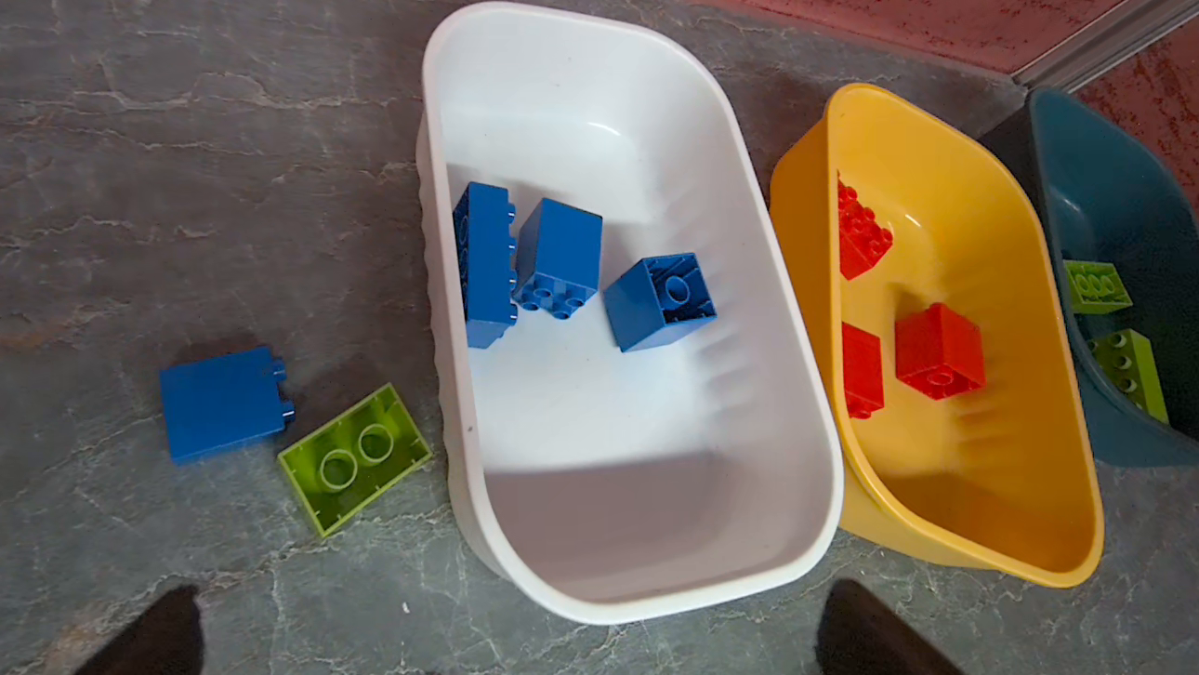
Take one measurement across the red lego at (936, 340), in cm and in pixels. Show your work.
True size ≈ 5.3 cm
Edge pixels: (933, 304), (942, 398)
Apparent size = √((942 − 933)² + (398 − 304)²) = 94 px
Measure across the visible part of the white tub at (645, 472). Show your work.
True size ≈ 24.7 cm
Edge pixels: (598, 19), (660, 615)
Apparent size = √((660 − 598)² + (615 − 19)²) = 599 px
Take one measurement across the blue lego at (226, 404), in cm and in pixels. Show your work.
True size ≈ 3.1 cm
Edge pixels: (216, 358), (235, 445)
Apparent size = √((235 − 216)² + (445 − 358)²) = 89 px
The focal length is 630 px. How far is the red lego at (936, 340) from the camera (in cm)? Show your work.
Depth = focal length × true size / apparent size = 630 × 5.3 / 94 = 35.5 cm
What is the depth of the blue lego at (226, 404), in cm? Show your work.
Depth = focal length × true size / apparent size = 630 × 3.1 / 89 = 21.9 cm
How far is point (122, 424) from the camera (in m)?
0.232
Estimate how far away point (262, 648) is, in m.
0.220
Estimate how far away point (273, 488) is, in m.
0.241
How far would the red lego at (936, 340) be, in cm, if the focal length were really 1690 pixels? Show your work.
Depth = focal length × true size / apparent size = 1690 × 5.3 / 94 = 95.3 cm
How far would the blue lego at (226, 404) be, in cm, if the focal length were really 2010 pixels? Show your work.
Depth = focal length × true size / apparent size = 2010 × 3.1 / 89 = 70.0 cm
